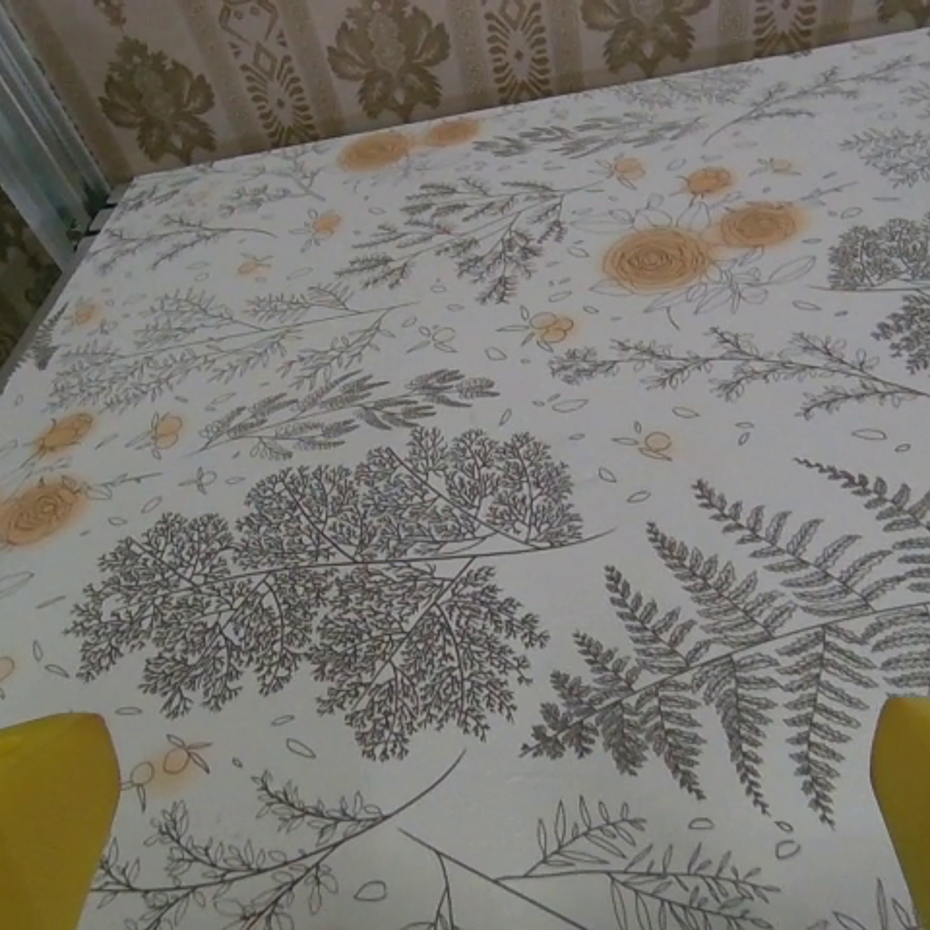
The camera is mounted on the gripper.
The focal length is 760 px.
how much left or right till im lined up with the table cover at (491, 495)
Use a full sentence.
The left/right gap between the gripper fingers and the table cover at (491, 495) measures 0.3 cm to the right.

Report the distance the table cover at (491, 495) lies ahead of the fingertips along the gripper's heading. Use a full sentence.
The along-axis distance from the fingertips to the table cover at (491, 495) works out to 13.2 cm.

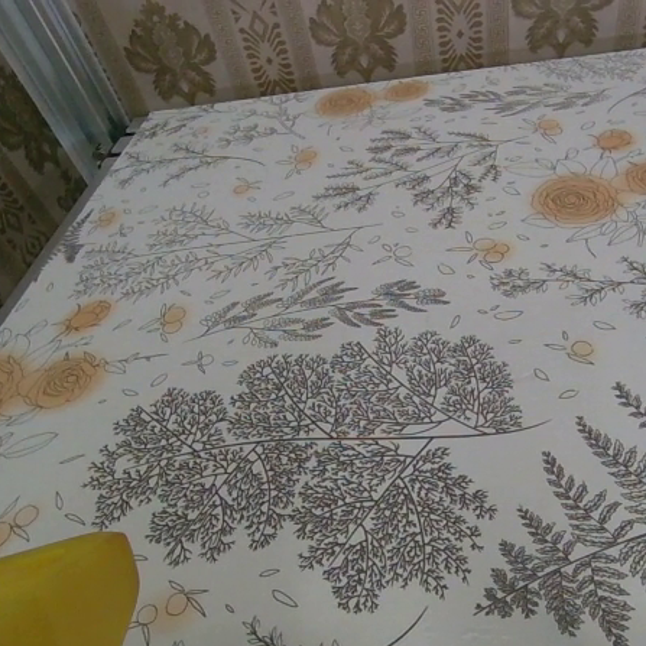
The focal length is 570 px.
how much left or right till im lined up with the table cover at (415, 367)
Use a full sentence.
The left/right gap between the gripper fingers and the table cover measures 0.3 cm to the right.

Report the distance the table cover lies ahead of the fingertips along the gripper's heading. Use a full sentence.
The along-axis distance from the fingertips to the table cover works out to 12.0 cm.

